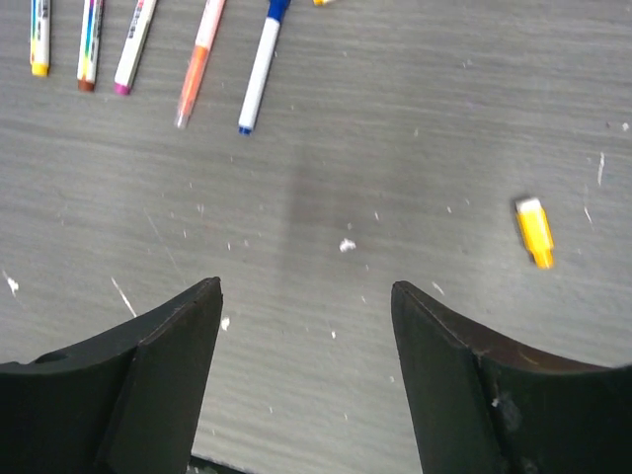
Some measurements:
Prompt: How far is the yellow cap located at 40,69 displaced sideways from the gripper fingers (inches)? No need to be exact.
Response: Left: 8 inches

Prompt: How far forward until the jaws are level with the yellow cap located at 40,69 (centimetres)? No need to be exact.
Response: 19 centimetres

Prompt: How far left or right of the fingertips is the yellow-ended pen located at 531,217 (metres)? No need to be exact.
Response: Right: 0.13 metres

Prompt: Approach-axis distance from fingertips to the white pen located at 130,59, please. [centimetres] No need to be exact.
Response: 18 centimetres

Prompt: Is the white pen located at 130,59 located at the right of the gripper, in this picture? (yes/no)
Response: No

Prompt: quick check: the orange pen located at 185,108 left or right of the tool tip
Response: Left

